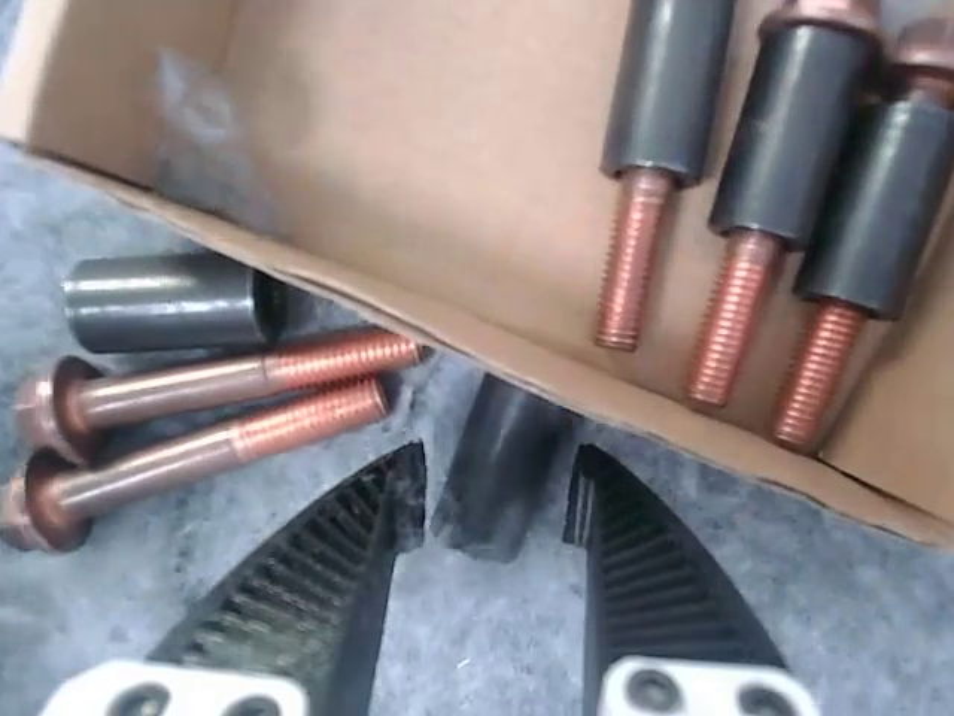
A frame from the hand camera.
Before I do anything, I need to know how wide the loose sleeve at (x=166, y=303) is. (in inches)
0.7 inches

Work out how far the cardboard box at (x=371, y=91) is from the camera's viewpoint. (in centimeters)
13.9 centimeters

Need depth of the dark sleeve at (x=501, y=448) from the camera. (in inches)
5.3 inches

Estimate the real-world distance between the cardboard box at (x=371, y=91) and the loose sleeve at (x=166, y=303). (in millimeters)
59 millimeters

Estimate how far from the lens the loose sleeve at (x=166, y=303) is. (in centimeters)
13.1 centimeters

